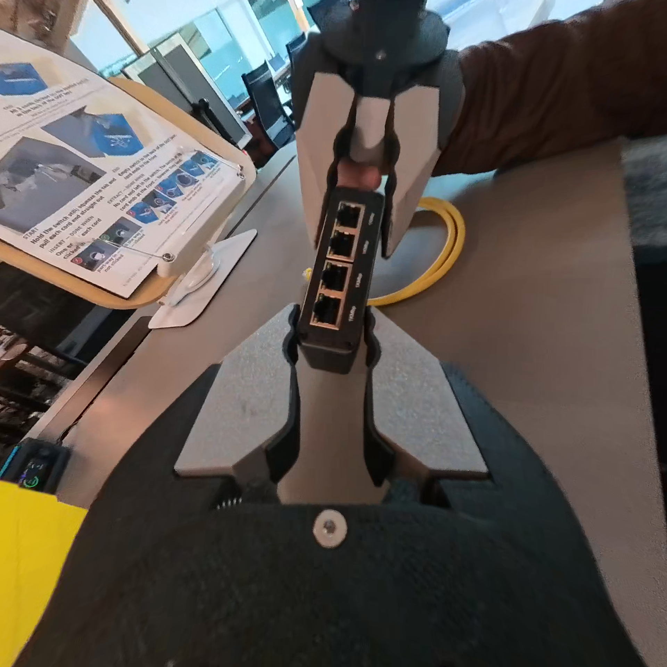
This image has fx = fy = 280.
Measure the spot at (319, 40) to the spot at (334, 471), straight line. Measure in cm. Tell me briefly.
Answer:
About 25 centimeters apart.
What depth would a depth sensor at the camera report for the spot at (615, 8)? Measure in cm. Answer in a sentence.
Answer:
I'd say 19 centimeters.
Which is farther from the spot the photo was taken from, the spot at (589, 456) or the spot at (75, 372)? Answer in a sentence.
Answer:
It's the spot at (75, 372).
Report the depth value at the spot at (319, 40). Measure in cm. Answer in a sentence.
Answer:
That's 16 centimeters.
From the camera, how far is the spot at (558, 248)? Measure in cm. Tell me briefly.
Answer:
Somewhere near 19 centimeters.
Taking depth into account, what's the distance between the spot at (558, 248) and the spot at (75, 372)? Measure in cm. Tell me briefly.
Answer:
About 206 centimeters.
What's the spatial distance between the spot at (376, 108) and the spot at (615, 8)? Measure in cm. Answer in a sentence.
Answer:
It's about 19 centimeters.
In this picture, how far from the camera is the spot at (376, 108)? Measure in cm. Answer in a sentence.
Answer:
It's 17 centimeters away.
